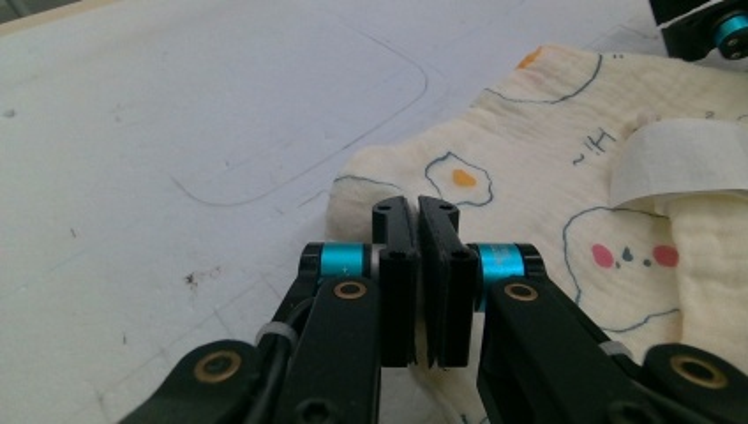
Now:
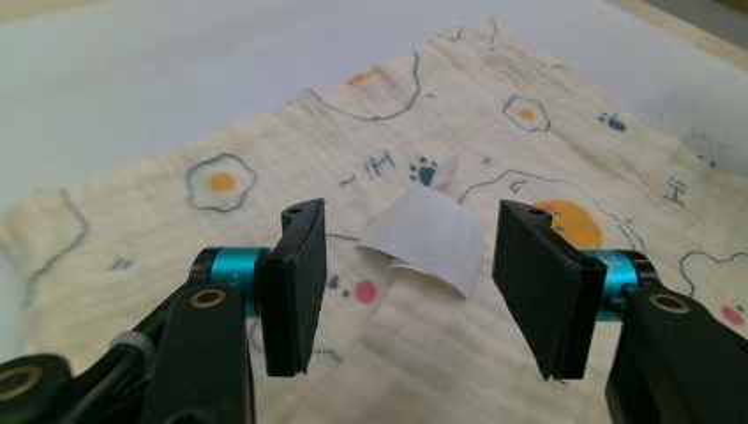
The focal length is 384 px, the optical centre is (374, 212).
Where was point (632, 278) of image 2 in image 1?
on the gripper
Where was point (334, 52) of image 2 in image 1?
out of view
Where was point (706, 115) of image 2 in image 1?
out of view
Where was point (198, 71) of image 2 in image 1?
out of view
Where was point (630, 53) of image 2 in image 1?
out of view
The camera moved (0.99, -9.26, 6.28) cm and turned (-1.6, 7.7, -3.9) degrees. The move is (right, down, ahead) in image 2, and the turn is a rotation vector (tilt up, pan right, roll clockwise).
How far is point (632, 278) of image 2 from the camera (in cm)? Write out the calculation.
Same point in image 1: it moves with the camera, so can't triangulate
Estimated depth: about 7.4 cm
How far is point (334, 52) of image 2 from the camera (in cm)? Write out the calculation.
Same point in image 1: out of view, so can't triangulate
Estimated depth: about 22.7 cm
